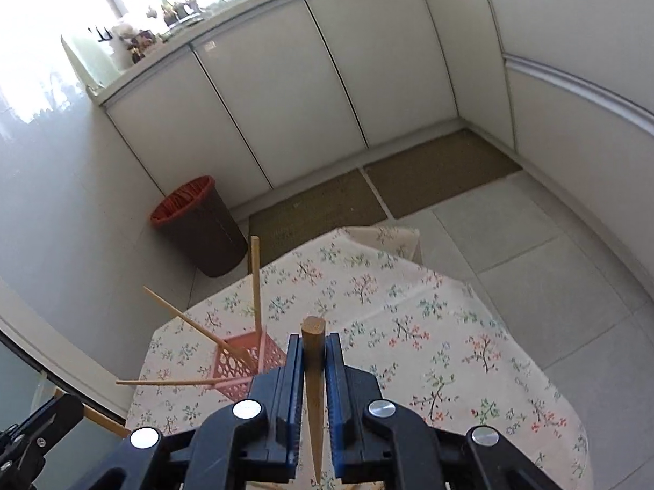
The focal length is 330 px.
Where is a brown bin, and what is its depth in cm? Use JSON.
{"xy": [193, 216], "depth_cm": 98.3}
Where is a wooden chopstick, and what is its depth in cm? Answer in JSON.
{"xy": [238, 351], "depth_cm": 41.5}
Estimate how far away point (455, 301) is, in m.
0.425
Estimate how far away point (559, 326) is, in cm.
55.6
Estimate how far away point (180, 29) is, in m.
1.133
